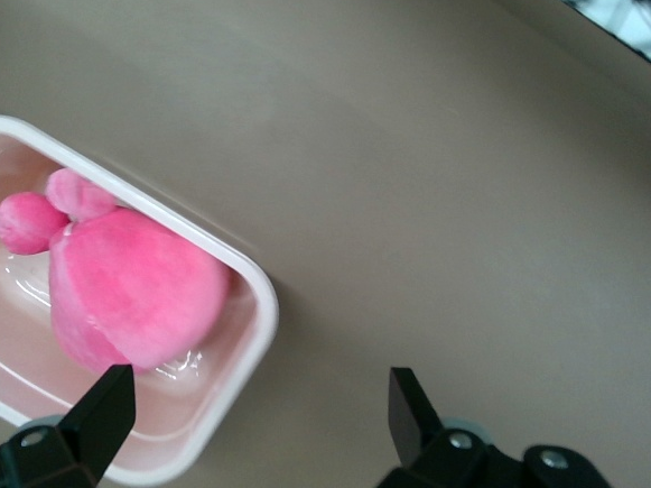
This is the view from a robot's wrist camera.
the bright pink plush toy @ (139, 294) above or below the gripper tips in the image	above
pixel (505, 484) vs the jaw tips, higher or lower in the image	lower
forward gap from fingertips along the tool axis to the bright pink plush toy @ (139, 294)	21.9 cm
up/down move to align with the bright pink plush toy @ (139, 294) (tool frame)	3.1 cm down
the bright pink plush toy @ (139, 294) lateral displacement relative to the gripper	12.5 cm to the left
